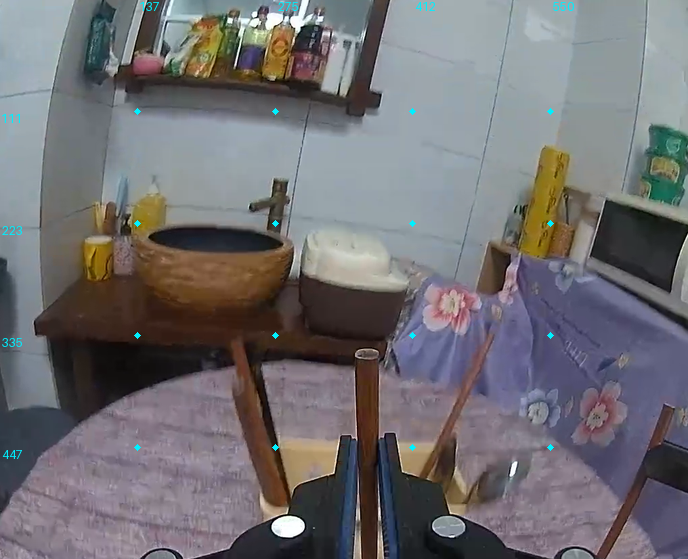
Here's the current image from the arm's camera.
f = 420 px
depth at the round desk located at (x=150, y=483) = 384 millimeters
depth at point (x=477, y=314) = 914 millimeters
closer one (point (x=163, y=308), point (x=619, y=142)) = point (x=163, y=308)
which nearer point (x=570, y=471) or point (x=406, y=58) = point (x=570, y=471)
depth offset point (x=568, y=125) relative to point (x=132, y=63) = 339 millimeters
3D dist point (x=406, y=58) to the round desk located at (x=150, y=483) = 1271 millimeters
